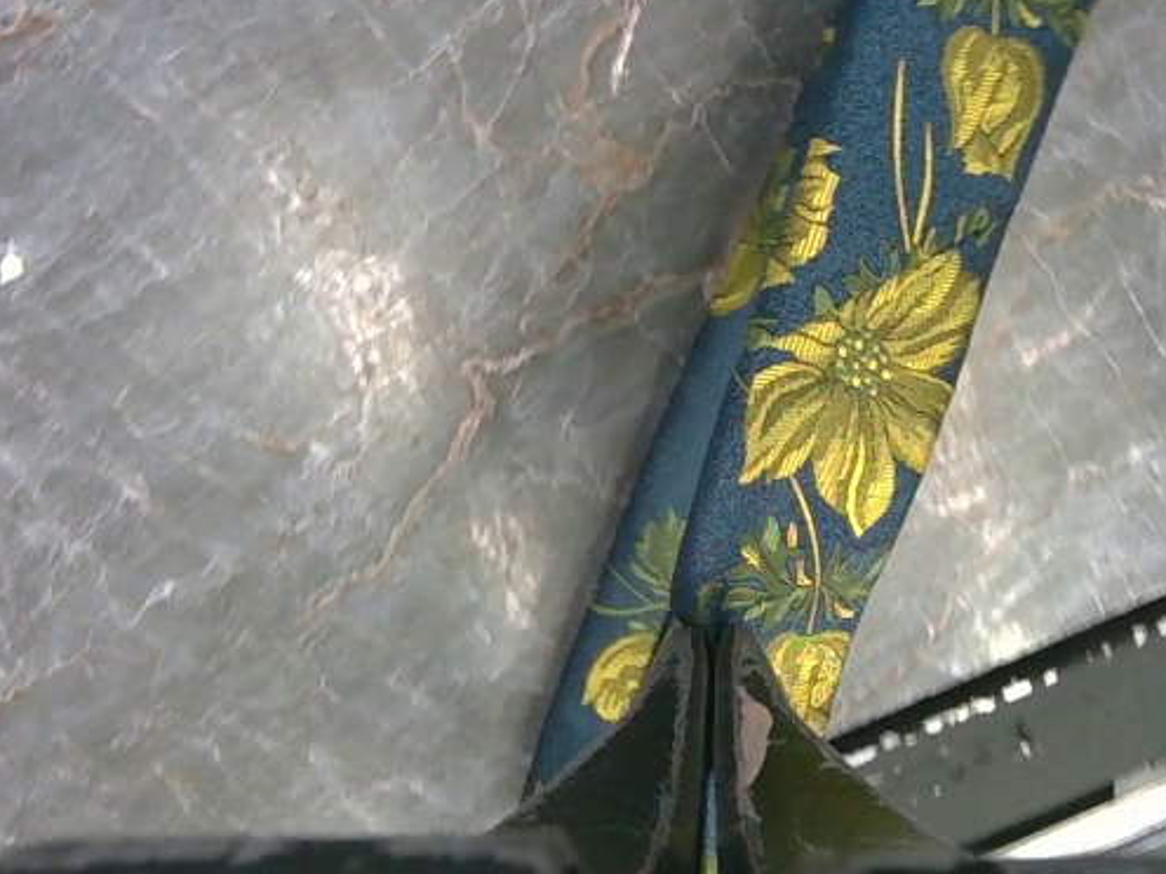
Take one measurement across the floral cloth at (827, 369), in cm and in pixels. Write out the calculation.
Physical size: about 4.3 cm
Endpoints: (708, 323), (943, 414)
Apparent size = sqrt((943 - 708)^2 + (414 - 323)^2) = 252 px
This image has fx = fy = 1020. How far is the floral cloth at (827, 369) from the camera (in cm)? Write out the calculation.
Depth = focal length * physical size / apparent size = 1020 * 4.3 / 252 = 17.4 cm
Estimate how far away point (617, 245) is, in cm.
18.9
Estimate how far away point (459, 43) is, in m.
0.172
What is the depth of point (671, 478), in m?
0.182
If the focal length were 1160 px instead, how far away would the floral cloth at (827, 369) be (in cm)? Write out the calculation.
Depth = focal length * physical size / apparent size = 1160 * 4.3 / 252 = 19.8 cm
